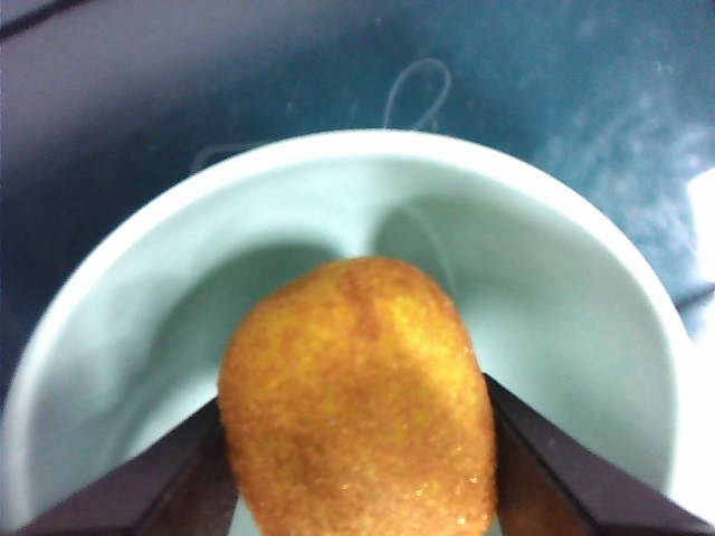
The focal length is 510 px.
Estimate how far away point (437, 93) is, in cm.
14.1
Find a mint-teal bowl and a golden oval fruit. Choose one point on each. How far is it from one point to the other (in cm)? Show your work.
Mint-teal bowl: pixel (335, 150), depth ≈ 8.3 cm
Golden oval fruit: pixel (359, 392), depth ≈ 8.4 cm
Offset across the image ≈ 4.0 cm
Depth offset = 8.4 − 8.3 = 0.1 cm
Distance = √(offset across the image² + depth offset²) = √(4.0² + 0.1²) = 4.0 cm
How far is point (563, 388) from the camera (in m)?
0.118
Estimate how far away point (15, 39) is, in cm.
12.7
